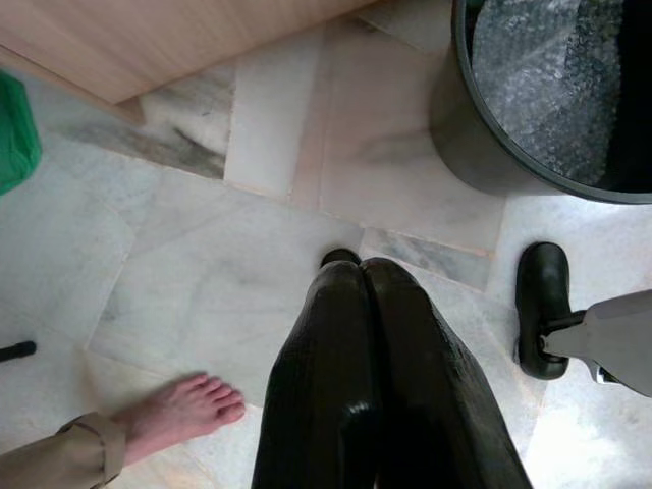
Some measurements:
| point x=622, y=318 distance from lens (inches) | 14.8 |
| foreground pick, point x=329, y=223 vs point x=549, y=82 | point x=549, y=82 |
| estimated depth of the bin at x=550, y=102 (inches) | 20.2 |
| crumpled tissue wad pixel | No crumpled tissue wad in this image. |
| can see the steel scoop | 0. |
